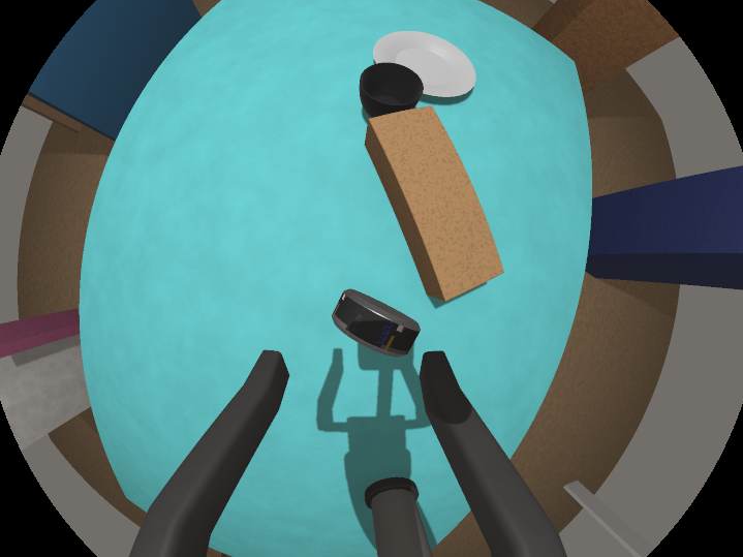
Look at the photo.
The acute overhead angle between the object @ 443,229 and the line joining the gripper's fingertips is 69 degrees.
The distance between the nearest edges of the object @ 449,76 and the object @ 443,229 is 5.4 cm.
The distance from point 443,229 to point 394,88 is 21.0 cm.
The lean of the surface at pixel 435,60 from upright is 89 degrees.
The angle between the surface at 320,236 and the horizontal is 0 degrees.
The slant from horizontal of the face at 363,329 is 21 degrees.
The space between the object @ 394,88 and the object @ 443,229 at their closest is 0.7 cm.
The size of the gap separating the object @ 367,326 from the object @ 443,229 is 3.3 cm.
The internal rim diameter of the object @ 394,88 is 7.0 cm.
